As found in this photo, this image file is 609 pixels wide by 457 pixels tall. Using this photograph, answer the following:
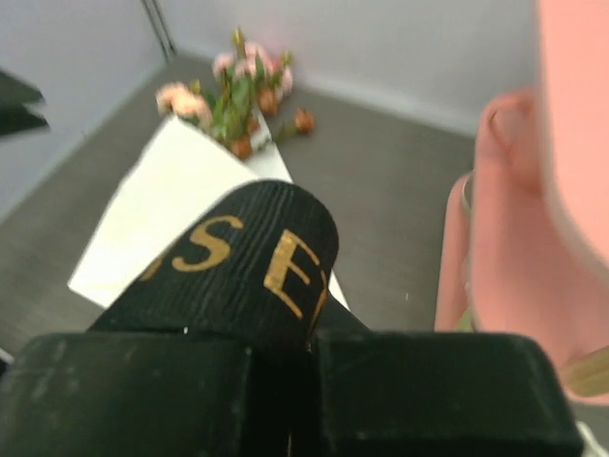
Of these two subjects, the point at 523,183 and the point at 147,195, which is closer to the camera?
the point at 523,183

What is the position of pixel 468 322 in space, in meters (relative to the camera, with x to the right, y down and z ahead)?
(0.176, 0.101, 0.405)

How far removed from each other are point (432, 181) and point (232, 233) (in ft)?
2.085

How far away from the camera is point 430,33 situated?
25.21 inches

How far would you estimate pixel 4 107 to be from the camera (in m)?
0.312

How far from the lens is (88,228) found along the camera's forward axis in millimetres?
667

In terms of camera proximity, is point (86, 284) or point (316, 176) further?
point (316, 176)

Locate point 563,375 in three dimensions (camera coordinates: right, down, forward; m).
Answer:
(0.211, 0.119, 0.304)

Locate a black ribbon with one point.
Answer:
[256, 257]

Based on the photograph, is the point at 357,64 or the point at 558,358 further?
the point at 357,64

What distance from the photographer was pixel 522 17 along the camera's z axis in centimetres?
56.0

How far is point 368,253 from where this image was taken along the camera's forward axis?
60.5cm

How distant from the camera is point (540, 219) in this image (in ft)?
1.299

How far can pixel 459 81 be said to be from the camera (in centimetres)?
68.4

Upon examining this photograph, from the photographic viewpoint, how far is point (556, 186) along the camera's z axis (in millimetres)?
222

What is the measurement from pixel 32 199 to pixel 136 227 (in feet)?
0.963

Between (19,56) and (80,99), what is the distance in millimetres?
139

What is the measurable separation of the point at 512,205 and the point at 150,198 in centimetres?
52.3
